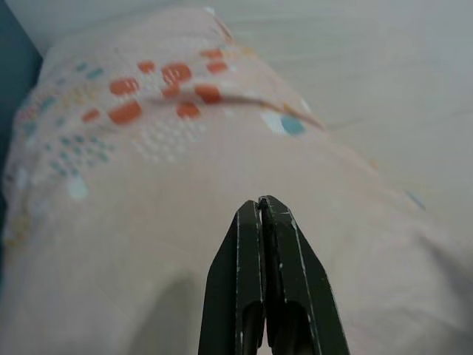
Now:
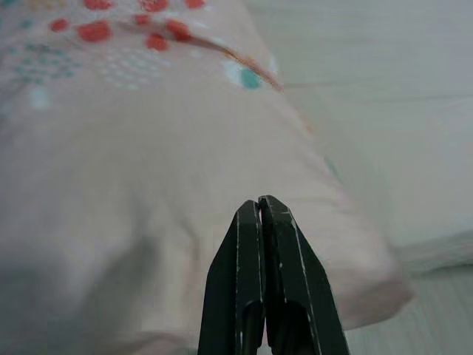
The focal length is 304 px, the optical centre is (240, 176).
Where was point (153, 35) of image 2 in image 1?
[183, 104]
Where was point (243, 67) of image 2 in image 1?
[281, 115]
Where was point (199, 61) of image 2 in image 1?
[235, 118]
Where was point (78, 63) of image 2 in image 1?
[113, 145]
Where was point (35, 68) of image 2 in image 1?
[71, 159]
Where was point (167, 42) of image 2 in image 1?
[198, 107]
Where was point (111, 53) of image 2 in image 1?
[144, 129]
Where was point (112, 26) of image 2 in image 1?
[142, 104]
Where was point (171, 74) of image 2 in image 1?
[209, 136]
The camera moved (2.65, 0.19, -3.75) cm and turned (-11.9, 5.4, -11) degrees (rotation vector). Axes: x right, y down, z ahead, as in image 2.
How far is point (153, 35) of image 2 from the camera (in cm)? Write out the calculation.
Same point in image 1: (183, 104)
Lens distortion: small
With the camera's turn undone = (183, 104) rotated by (11.9, -5.4, 11) degrees = (170, 17)
Parallax in y = 17 - 35 = -18 px
Pixels from centre = 17 - 176 = -159 px
Depth = (focal length * move down - pixels from centre * move ahead) / parallax = (304 * 0.19 - (-159) * (-3.75)) / (-18) = (57.76 - 596.25) / (-18) = -538.49 / (-18) = 29.9 cm
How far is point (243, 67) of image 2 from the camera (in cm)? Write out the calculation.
Same point in image 1: (281, 115)
Lens distortion: small
With the camera's turn undone = (281, 115) rotated by (11.9, -5.4, 11) degrees = (272, 54)
Parallax in x = 272 - 243 = 29 px
Pixels from centre = 272 - 240 = 32 px
Depth = (focal length * move right - pixels from centre * move ahead) / parallax = (304 * 2.65 - 32 * (-3.75)) / 29 = (805.6 - (-120)) / 29 = 925.6 / 29 = 31.9 cm
